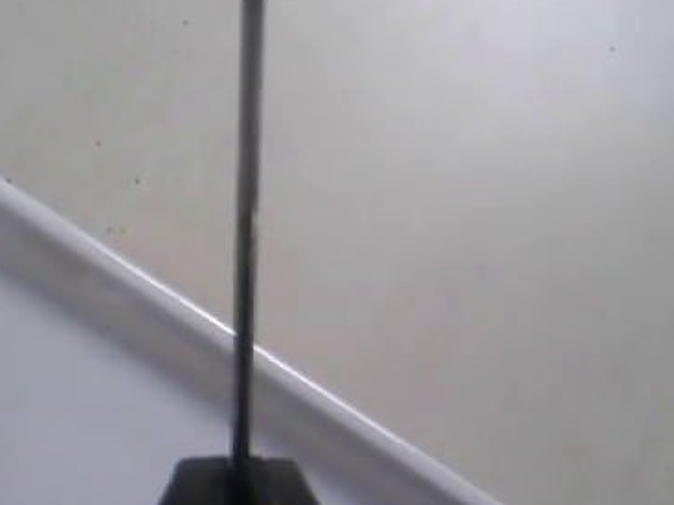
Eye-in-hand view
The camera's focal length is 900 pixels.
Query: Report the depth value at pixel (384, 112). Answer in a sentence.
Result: Seen from the camera, pixel (384, 112) lies at a depth of 29.4 centimeters.
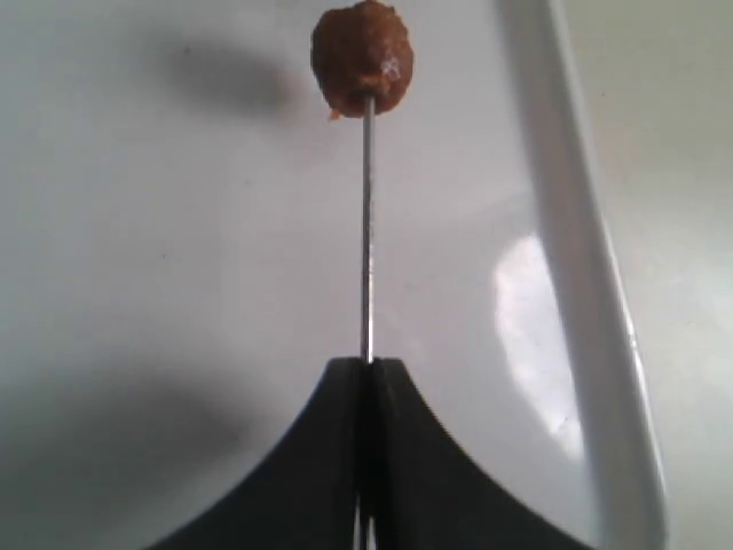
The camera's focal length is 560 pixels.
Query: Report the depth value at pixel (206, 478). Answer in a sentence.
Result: Seen from the camera, pixel (206, 478) lies at a depth of 12.7 centimeters.
